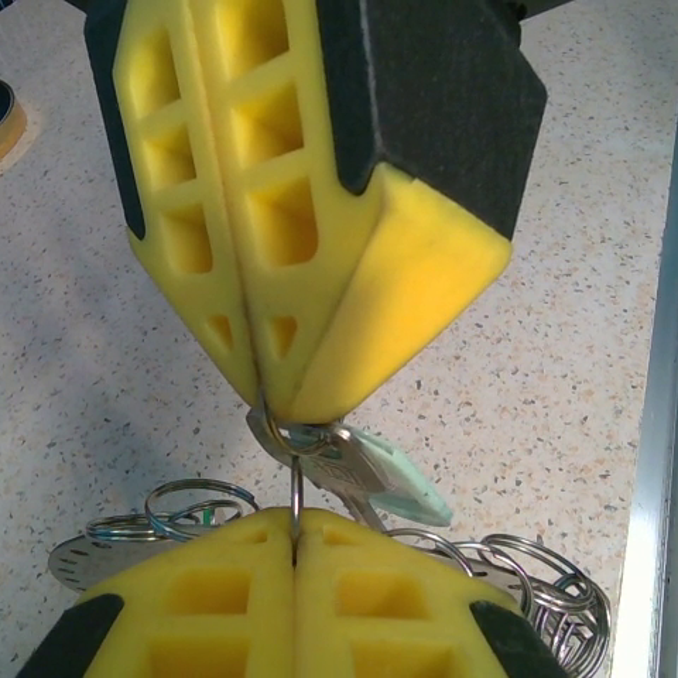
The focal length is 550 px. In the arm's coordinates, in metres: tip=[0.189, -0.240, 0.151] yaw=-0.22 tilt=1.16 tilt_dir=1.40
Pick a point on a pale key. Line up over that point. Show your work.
Pale key: at (401, 482)
Spot straight below the gripper: (341, 670)
Error right in the picture ≈ 0.018 m
Error up in the picture ≈ 0.006 m
Picture right, in the arm's axes = (cos(yaw), sin(yaw)) = (cos(-0.22), sin(-0.22)) = (0.976, -0.218)
Picture up, in the arm's axes = (-sin(yaw), cos(yaw)) = (0.218, 0.976)
Move = error right · picture right + error up · picture up = 0.018 · (0.976, -0.218) + 0.006 · (0.218, 0.976) = (0.019, 0.002) m
Goal = tip + move = (0.189, -0.240) + (0.019, 0.002) = (0.208, -0.238) m
Distance to move = √(0.019² + 0.002²) = 0.019 m
Lined up before the move (within 0.02 m)? 0.019 < 0.02, so yes
